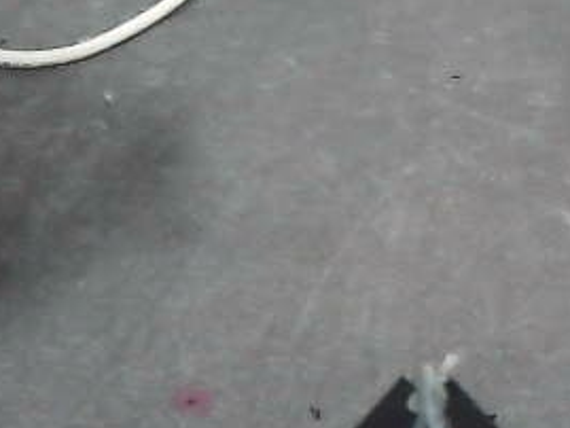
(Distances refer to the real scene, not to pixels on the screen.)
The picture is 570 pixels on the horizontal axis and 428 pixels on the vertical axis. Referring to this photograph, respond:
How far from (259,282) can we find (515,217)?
108mm

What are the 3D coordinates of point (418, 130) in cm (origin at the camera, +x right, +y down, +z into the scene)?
(6.0, -3.8, 42.7)

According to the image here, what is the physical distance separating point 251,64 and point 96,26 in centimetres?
8.7

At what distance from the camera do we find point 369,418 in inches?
4.39

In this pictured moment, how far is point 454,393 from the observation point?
4.97 inches

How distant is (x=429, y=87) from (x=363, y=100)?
0.120 ft

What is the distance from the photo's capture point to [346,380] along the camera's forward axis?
0.295 metres

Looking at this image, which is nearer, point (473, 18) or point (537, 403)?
point (537, 403)

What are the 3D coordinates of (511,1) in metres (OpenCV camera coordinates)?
(0.135, -0.129, 0.562)

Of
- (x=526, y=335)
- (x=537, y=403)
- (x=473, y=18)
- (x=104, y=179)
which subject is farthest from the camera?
(x=473, y=18)

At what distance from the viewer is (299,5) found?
545 millimetres

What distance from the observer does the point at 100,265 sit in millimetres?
341

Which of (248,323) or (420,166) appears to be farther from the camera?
(420,166)

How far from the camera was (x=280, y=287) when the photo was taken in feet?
1.089

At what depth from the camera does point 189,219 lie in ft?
1.199

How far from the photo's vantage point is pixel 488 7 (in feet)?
1.816

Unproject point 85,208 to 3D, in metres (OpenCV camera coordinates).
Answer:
(-0.072, -0.002, 0.370)

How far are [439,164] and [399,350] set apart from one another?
11.9 cm

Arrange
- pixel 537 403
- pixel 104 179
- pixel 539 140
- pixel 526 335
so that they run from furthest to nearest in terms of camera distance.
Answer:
pixel 539 140 → pixel 104 179 → pixel 526 335 → pixel 537 403

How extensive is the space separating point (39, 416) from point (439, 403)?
0.189 meters

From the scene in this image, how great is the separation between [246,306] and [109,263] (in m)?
0.052

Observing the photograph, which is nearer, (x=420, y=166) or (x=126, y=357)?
(x=126, y=357)

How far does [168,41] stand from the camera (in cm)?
49.6
